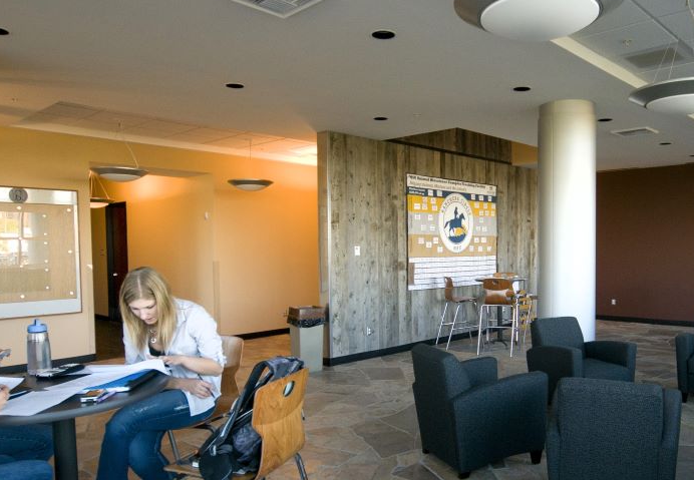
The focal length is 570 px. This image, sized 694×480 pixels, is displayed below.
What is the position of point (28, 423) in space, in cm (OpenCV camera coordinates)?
(-97, 58, 194)

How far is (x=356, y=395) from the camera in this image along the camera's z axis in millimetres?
5874

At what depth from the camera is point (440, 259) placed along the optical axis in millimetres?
8920

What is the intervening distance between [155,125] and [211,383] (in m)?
5.85

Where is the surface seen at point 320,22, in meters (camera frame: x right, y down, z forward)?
(-0.16, -1.49, 4.02)

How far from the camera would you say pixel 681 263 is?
10089 millimetres

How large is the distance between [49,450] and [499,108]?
17.0ft

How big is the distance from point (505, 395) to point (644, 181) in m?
9.02

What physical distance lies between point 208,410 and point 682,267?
10123 mm

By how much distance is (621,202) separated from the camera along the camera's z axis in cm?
1097

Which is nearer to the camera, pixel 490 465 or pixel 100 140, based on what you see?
pixel 490 465

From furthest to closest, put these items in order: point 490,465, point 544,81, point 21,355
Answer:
point 21,355 → point 544,81 → point 490,465

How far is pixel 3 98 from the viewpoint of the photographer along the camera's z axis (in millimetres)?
6449

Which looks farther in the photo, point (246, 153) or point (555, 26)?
point (246, 153)

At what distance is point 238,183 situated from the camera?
8956mm

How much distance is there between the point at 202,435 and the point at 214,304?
197 inches

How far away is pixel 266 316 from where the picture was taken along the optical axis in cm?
1038

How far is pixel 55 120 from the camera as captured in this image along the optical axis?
25.6 feet

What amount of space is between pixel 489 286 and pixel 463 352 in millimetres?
1019

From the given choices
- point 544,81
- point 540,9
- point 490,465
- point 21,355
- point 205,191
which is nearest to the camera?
point 540,9

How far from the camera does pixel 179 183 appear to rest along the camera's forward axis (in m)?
10.5

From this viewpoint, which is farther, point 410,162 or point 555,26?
point 410,162

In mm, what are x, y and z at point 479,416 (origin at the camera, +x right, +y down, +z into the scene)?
(839, 1108, 3434)
